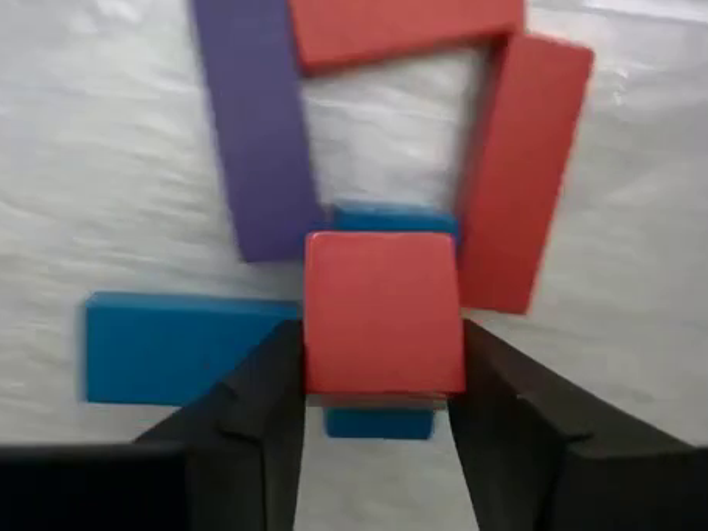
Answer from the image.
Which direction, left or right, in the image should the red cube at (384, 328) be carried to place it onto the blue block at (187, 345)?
left
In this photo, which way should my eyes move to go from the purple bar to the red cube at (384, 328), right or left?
right
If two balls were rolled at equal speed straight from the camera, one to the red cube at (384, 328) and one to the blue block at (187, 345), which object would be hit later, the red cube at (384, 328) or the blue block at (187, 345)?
the blue block
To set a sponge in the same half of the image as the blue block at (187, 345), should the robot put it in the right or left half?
left
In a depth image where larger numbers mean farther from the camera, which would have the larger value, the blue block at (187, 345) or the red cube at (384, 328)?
the blue block
